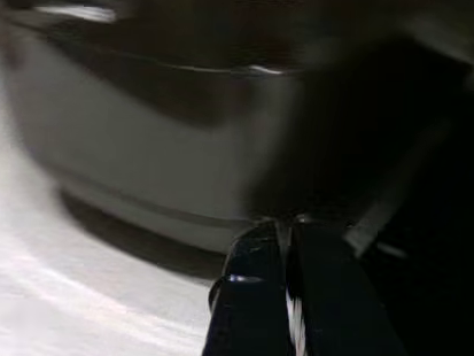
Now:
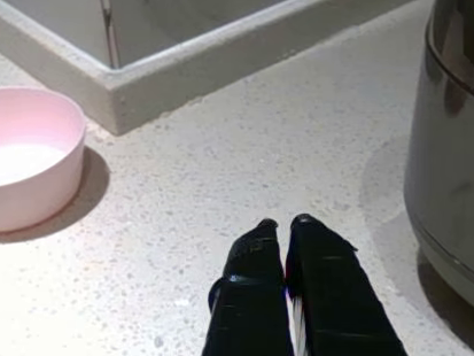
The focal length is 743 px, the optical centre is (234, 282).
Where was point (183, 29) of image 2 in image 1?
out of view
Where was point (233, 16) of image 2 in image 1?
out of view
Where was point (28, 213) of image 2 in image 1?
out of view
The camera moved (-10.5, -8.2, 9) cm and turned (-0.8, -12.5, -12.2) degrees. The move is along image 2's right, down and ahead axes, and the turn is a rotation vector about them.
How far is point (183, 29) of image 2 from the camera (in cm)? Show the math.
In image 1: out of view, so can't triangulate
Depth by eye ≈ 56.7 cm
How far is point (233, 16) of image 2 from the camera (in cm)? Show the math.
In image 1: out of view, so can't triangulate
Depth by eye ≈ 59.6 cm
